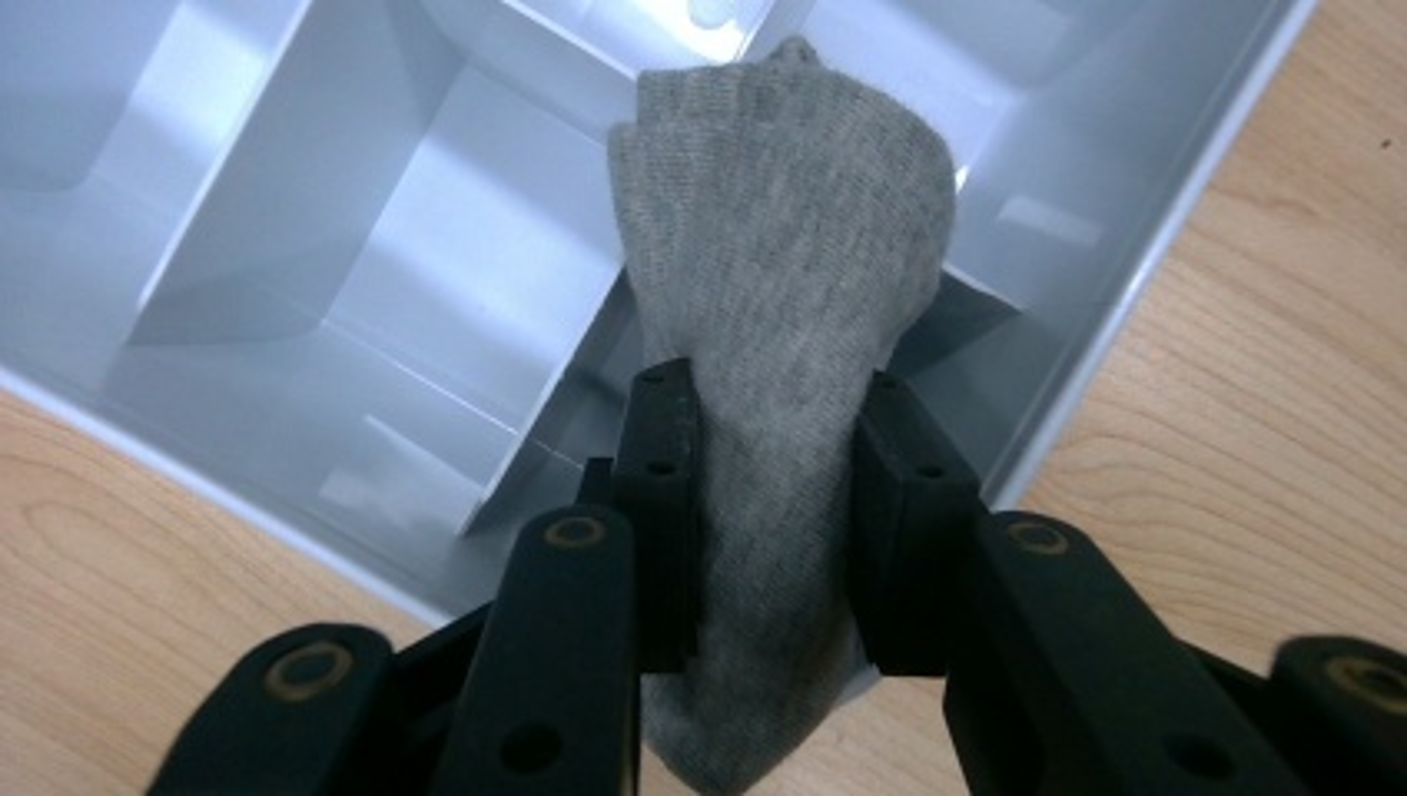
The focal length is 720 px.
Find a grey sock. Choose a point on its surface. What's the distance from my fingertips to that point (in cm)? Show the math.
Where the fingertips would meet: pixel (759, 439), depth ≈ 11.2 cm
Grey sock: pixel (778, 174), depth ≈ 8.4 cm
Forward = object depth - fingertip depth = 8.4 - 11.2 = -2.8 cm
Right of the fingertips ≈ 0.0 cm
Down from the fingertips ≈ -3.3 cm
Total distance = sqrt(forward^2 + right^2 + down^2) = sqrt((-2.8)^2 + 0.0^2 + (-3.3)^2) = 4.3 cm
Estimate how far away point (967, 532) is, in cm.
7.3
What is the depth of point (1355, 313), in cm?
17.2
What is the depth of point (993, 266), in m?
0.14
